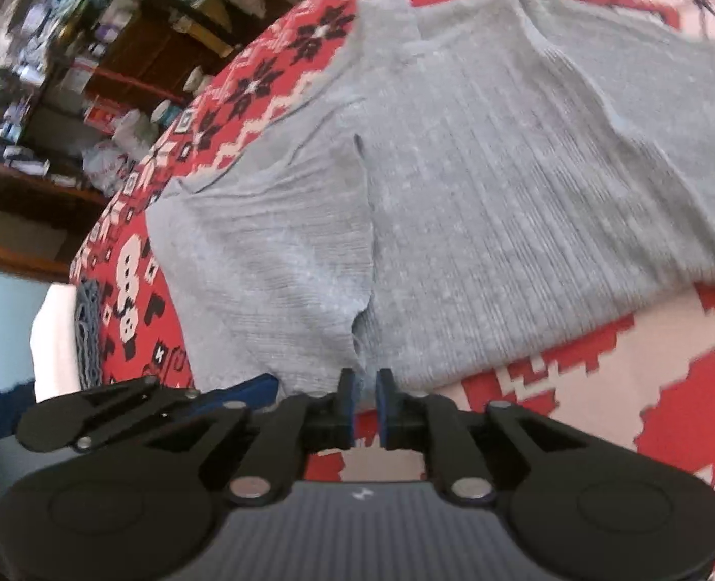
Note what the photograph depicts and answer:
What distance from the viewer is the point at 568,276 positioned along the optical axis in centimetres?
14.0

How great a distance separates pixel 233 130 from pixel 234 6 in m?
1.613

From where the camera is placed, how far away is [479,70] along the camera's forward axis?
0.172m

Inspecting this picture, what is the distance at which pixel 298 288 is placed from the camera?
0.203 meters

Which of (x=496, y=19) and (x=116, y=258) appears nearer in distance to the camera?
(x=496, y=19)

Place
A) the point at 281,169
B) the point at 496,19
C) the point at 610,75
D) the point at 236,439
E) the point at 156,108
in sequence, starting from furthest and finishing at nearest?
the point at 156,108
the point at 281,169
the point at 496,19
the point at 610,75
the point at 236,439

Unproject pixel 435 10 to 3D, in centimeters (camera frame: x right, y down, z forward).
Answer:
(5.0, -18.1, 19.2)

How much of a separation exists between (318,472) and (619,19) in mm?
308

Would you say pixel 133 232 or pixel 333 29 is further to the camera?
pixel 133 232

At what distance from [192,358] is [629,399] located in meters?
0.268

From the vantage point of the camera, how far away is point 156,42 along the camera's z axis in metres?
1.177

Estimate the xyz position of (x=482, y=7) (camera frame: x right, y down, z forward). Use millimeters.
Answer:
(75, -170, 171)

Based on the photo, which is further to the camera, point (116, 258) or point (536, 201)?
point (116, 258)

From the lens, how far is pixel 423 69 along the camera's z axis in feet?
0.618

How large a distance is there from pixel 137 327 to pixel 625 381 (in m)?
0.401

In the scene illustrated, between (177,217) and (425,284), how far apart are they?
0.219 metres

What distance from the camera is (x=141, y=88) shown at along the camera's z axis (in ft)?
4.390

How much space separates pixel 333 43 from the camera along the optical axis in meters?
0.254

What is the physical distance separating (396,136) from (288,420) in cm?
16.0

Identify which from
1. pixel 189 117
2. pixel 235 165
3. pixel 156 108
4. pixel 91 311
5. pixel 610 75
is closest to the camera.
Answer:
pixel 610 75

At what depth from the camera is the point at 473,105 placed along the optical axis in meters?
0.172

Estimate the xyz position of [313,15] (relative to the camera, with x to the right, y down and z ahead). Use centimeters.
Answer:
(-4.2, -25.3, 27.9)

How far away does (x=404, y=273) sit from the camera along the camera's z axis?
0.183m
